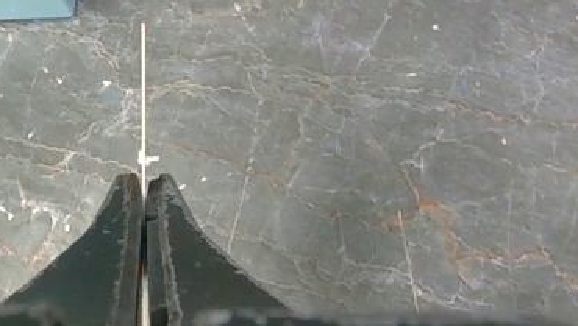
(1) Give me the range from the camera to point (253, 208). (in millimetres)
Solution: It's about 326 millimetres away.
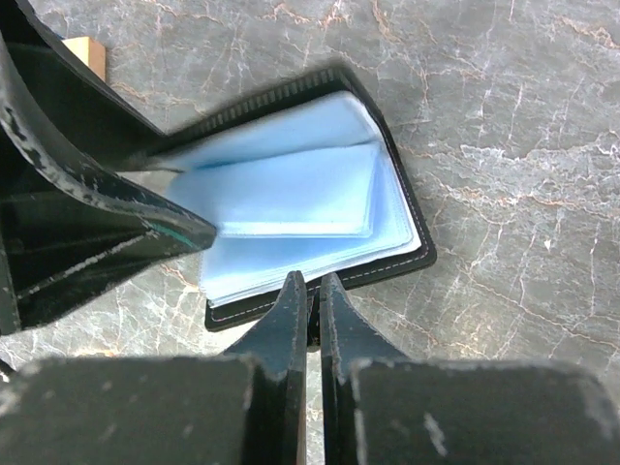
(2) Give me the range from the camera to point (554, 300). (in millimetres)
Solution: It's about 191 millimetres away.
